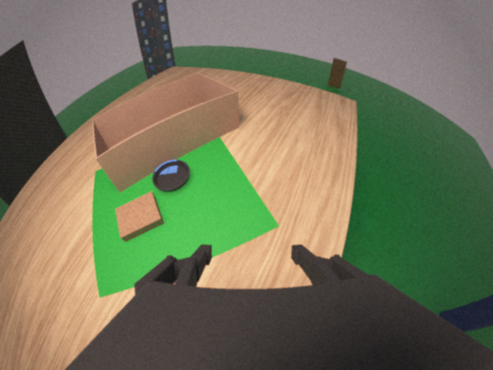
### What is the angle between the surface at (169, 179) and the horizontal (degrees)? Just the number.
0

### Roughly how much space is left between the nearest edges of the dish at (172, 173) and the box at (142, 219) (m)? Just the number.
0.012

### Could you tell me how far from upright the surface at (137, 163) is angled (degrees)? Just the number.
0

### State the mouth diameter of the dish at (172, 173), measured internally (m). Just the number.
0.074

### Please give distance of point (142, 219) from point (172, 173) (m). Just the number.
0.122

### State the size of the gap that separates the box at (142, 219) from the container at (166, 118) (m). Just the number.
0.055

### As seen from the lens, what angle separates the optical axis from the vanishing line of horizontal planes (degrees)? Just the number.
52

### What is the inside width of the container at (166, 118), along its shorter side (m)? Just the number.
0.191

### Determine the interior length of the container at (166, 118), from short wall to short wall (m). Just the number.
0.325

